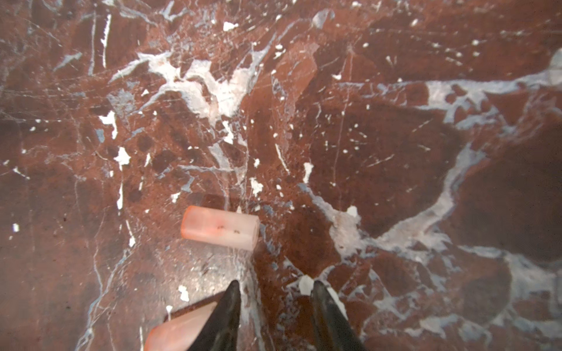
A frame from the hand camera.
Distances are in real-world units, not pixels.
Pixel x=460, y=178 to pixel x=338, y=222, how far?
2.4 in
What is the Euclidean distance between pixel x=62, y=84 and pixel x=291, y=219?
6.4 in
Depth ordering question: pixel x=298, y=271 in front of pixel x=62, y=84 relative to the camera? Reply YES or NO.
YES
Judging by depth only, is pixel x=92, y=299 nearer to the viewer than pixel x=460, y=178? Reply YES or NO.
NO
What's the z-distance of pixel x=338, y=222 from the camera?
3.9 in
